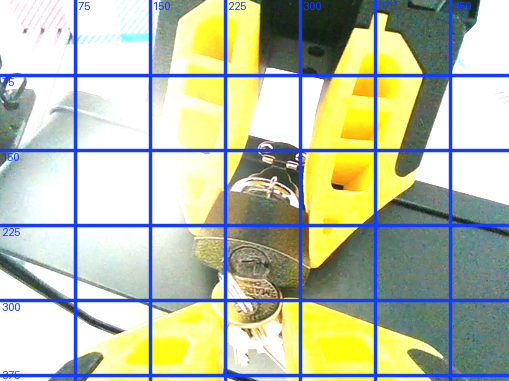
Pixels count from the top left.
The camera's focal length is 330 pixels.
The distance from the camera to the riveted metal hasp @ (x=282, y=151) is 15.7 centimeters.
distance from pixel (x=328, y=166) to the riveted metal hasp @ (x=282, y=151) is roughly 7.2 centimeters
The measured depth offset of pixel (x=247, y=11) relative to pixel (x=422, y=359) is 2.1 centimeters.
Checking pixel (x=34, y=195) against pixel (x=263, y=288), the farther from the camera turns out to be pixel (x=34, y=195).
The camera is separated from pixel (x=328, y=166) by 8.6 centimeters.
